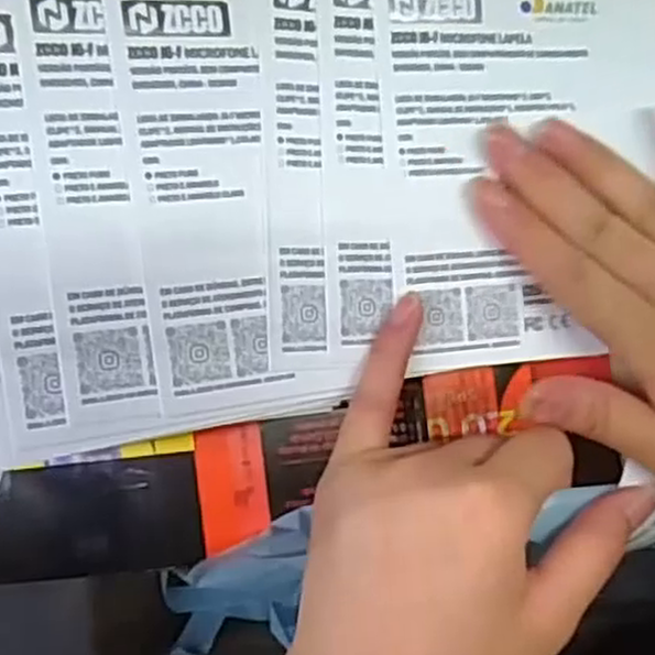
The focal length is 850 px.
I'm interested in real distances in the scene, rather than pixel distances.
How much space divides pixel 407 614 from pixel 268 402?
73 millimetres

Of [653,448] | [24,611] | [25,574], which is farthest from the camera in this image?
[24,611]

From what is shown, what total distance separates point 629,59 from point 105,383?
0.19m

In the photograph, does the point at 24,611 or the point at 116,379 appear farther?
the point at 24,611

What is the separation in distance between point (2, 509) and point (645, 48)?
0.896ft

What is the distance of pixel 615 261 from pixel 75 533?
21.0 cm

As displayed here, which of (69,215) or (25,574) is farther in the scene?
(25,574)

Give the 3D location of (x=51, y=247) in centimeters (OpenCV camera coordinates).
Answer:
(-7.3, -2.1, 23.1)

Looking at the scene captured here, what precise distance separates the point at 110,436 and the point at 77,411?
11mm

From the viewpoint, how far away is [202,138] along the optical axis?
0.24 m

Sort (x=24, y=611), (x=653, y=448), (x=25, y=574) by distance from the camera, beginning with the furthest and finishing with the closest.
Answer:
(x=24, y=611)
(x=25, y=574)
(x=653, y=448)

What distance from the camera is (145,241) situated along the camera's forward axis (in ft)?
0.78

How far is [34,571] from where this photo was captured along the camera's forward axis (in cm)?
31.6

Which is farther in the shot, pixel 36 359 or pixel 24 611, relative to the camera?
pixel 24 611

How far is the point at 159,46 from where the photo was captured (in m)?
0.24

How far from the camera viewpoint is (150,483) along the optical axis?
304 mm

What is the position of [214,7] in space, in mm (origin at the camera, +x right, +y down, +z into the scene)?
(-31, -90, 243)

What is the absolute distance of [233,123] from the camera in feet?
0.80

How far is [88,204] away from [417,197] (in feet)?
0.31

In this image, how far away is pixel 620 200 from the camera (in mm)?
251

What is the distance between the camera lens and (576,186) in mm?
251

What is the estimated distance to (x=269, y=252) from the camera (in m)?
0.25

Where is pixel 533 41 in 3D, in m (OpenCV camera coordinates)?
(0.064, -0.089, 0.262)
